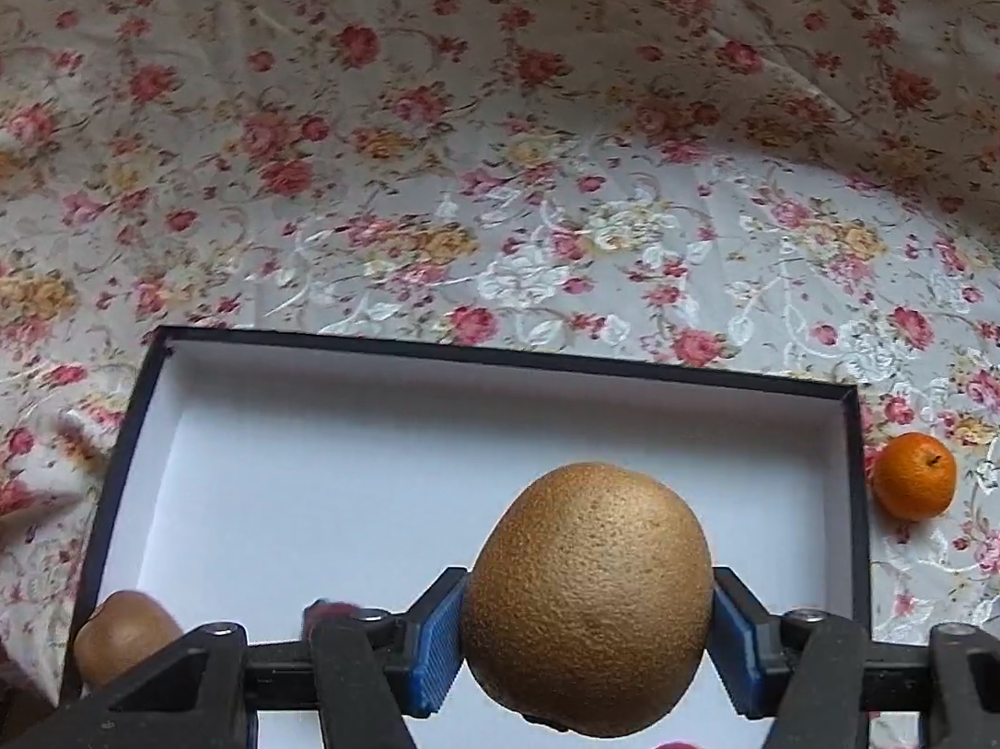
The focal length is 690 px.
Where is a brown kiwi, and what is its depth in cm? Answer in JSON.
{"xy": [587, 593], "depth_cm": 11.2}
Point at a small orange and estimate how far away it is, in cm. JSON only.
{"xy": [915, 473], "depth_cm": 28.4}
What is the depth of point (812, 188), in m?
0.39
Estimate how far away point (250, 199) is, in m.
0.36
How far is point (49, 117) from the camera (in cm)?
26.6
